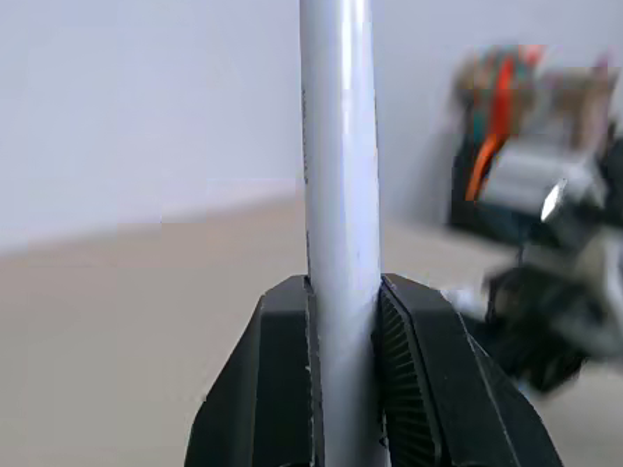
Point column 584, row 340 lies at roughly 27.8 cm from the camera.
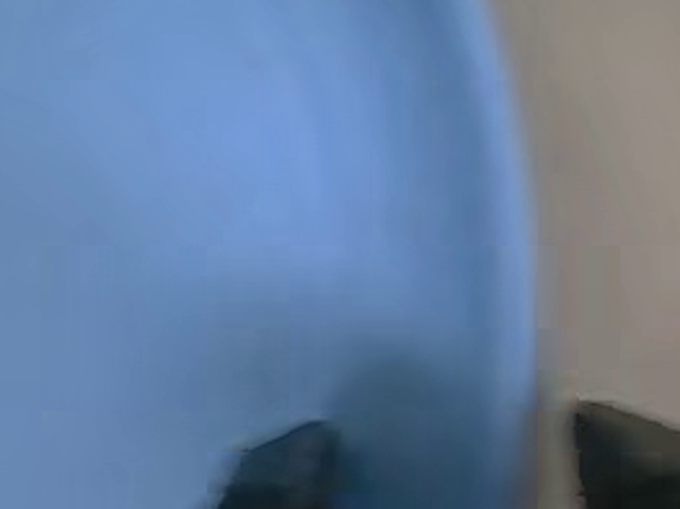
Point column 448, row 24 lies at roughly 9.7 cm from the camera.
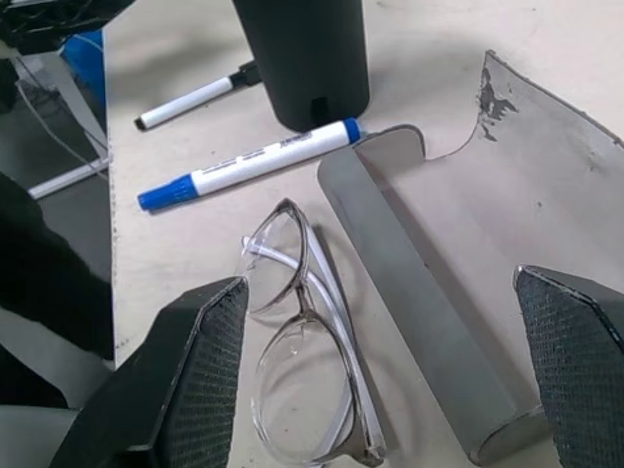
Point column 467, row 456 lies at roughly 15.9 cm from the camera.
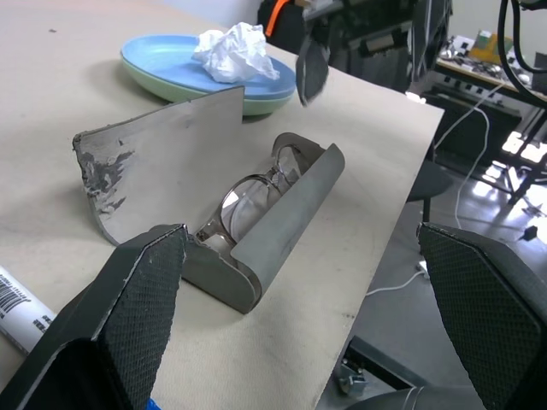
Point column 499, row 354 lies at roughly 6.6 cm from the camera.
